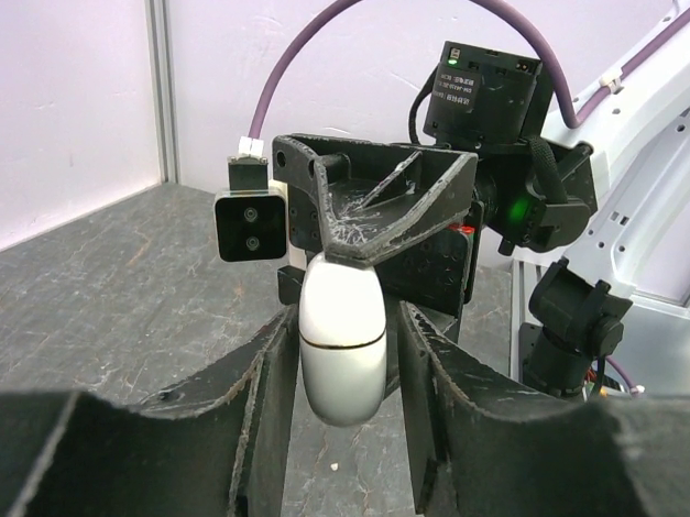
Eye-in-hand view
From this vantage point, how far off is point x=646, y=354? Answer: 57.8 cm.
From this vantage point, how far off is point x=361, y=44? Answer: 70.1 cm.
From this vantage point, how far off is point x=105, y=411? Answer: 4.0 cm.
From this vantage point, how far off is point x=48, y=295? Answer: 54.0 cm.
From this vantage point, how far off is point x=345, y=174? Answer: 19.4 cm.
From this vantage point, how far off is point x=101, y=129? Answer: 75.3 cm.
